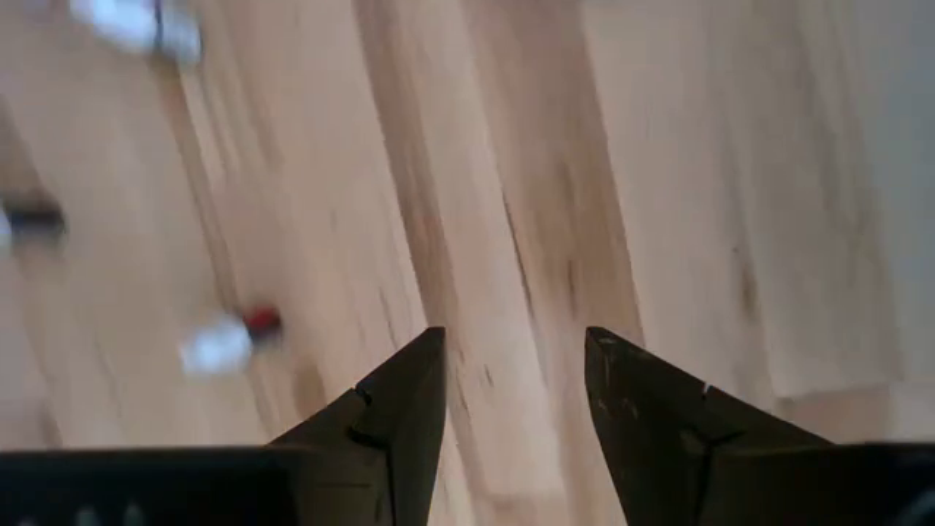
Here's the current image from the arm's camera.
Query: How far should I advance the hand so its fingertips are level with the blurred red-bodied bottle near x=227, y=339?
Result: The blurred red-bodied bottle near x=227, y=339 lies ahead of the gripper tips, along the gripper axis, by 0.071 m.
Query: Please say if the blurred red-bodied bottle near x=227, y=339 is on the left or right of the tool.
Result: To reach the blurred red-bodied bottle near x=227, y=339, the hand has to go left.
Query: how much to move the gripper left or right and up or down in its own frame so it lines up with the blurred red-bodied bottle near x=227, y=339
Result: The alignment correction needed for the blurred red-bodied bottle near x=227, y=339 in the end effector's frame is 0.110 m to the left and 0.039 m down.
